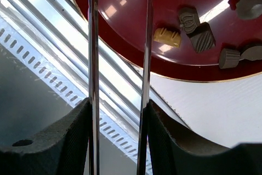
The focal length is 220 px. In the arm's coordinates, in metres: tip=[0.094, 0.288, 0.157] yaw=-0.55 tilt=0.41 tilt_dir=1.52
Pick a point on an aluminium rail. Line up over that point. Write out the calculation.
Aluminium rail: pixel (29, 27)
Spot straight below the gripper: (143, 36)
Gap right in the picture ≈ -0.158 m
Gap up in the picture ≈ 0.001 m
Picture right, in the arm's axes = (cos(yaw), sin(yaw)) = (cos(-0.55), sin(-0.55)) = (0.853, -0.523)
Picture up, in the arm's axes = (-sin(yaw), cos(yaw)) = (0.523, 0.853)
Move = gap right * picture right + gap up * picture up = -0.158 * (0.853, -0.523) + 0.001 * (0.523, 0.853) = (-0.134, 0.083) m
Target = tip + move = (0.094, 0.288) + (-0.134, 0.083) = (-0.040, 0.371) m
Length of the move = sqrt((-0.134)^2 + 0.083^2) = 0.158 m
Lined up already (within 0.02 m)? 0.158 >= 0.02, so no
